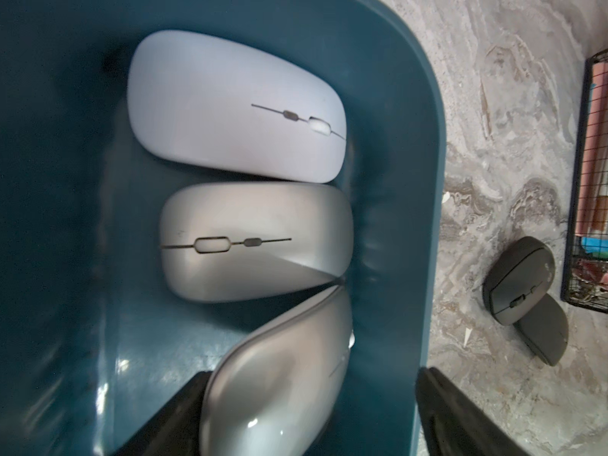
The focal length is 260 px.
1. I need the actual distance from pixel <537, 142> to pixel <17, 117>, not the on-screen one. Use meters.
About 0.404 m, straight-line.
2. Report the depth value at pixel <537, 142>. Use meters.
I'd estimate 0.277 m.
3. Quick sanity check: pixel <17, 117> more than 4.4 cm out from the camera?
Yep
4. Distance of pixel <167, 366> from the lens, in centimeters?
I'd estimate 13.7 cm.
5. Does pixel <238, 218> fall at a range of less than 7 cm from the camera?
Nope
